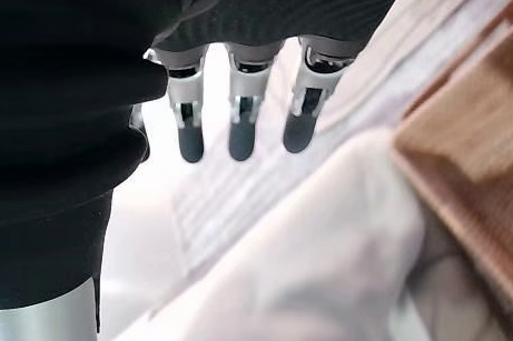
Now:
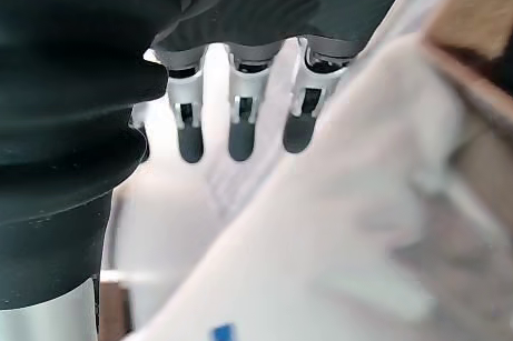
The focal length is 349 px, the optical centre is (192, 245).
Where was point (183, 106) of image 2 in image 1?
on the gripper
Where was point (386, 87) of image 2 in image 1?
[352, 187]
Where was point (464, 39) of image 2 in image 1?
[437, 147]
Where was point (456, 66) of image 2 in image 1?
[425, 180]
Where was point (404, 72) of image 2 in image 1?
[372, 174]
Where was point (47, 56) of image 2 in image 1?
on the gripper
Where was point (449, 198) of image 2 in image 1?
[397, 322]
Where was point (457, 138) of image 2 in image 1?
[415, 258]
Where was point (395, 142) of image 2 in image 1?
[351, 254]
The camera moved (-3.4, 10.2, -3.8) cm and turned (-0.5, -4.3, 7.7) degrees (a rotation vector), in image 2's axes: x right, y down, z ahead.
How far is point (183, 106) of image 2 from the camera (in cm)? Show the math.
Same point in image 1: it moves with the camera, so can't triangulate
Depth by eye: about 16.4 cm
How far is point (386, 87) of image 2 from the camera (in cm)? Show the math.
Same point in image 1: (352, 187)
Lens distortion: small
With the camera's turn undone = (352, 187) rotated by (0.5, 4.3, -7.7) degrees = (375, 158)
Parallax in y = 158 - 87 = 71 px
Pixels from centre = 158 - 245 = -87 px
Depth = (focal length * move down - pixels from centre * move ahead) / parallax = (349 * 10.2 - (-87) * (-3.8)) / 71 = (3559.8 - 330.6) / 71 = 3229.2 / 71 = 45.5 cm
